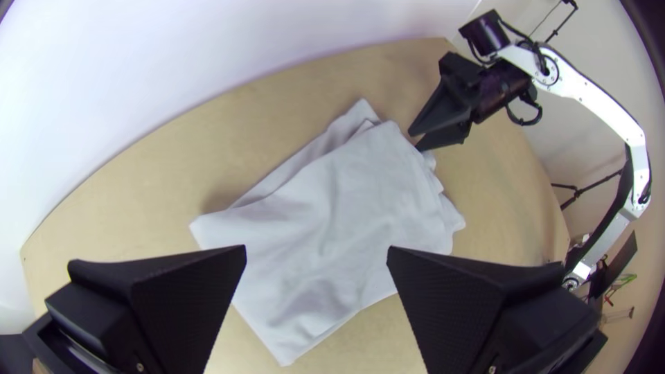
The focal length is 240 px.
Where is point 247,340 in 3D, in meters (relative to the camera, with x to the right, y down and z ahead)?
(-0.083, 0.181, 0.237)

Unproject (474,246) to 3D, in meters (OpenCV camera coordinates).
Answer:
(0.265, 0.095, 0.333)

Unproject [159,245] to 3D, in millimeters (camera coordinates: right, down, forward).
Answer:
(-200, 71, 251)

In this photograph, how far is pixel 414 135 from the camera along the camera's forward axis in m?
0.250

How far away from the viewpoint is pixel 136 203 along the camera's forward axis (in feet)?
0.851

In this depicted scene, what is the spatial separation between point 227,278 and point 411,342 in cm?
30.9

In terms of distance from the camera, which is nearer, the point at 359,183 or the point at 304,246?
the point at 304,246

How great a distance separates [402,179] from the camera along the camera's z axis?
34.0 cm

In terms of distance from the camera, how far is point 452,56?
9.68 inches

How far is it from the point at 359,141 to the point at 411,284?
0.276 meters

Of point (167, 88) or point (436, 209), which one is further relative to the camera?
point (436, 209)

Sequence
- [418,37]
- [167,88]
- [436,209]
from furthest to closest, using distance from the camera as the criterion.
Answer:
[418,37] → [436,209] → [167,88]

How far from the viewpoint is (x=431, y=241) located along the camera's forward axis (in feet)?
1.048

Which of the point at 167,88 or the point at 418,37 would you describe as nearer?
the point at 167,88

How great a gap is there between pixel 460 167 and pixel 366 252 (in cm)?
24.3

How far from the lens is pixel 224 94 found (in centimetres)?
33.6

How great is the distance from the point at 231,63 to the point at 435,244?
0.409 metres

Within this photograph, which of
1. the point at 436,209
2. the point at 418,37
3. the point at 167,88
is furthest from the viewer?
the point at 418,37

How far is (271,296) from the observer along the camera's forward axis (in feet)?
0.852

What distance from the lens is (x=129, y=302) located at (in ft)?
0.112

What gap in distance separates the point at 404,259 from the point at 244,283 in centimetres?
22.2

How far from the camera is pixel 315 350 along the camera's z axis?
24.7 centimetres

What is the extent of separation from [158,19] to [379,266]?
1.338 ft
